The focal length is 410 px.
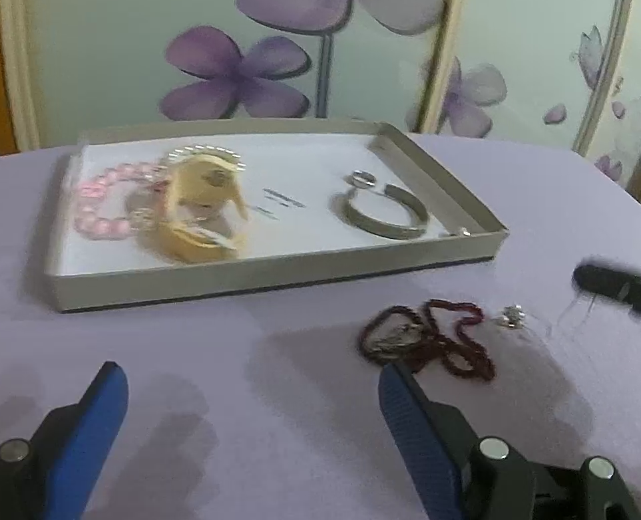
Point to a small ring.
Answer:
[363, 177]

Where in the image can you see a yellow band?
[194, 214]

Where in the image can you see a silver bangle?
[383,214]

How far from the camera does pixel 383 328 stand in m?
0.221

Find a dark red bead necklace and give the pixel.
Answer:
(430, 340)

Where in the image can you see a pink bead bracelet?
(104, 204)

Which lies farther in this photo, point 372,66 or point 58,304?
point 372,66

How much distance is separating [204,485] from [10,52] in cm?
67.7

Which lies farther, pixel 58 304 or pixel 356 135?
pixel 356 135

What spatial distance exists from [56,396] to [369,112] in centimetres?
80.0

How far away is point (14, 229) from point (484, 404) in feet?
1.026

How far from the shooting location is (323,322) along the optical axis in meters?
0.217

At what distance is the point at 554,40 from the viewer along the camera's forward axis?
35.58 inches

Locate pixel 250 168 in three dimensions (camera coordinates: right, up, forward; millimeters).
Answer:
(-57, 76, 329)

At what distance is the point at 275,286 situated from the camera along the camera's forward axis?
0.230 meters

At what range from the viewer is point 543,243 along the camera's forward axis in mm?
335

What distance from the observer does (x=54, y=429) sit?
7.0 centimetres

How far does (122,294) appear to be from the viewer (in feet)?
0.621

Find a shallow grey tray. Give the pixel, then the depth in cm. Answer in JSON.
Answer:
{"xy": [277, 280], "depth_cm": 22.3}

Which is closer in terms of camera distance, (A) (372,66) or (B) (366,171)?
(B) (366,171)

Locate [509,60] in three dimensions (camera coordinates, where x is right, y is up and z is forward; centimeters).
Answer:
(51.3, 51.2, 89.7)

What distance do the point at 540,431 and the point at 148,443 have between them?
194mm

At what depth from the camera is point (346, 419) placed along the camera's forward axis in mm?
174
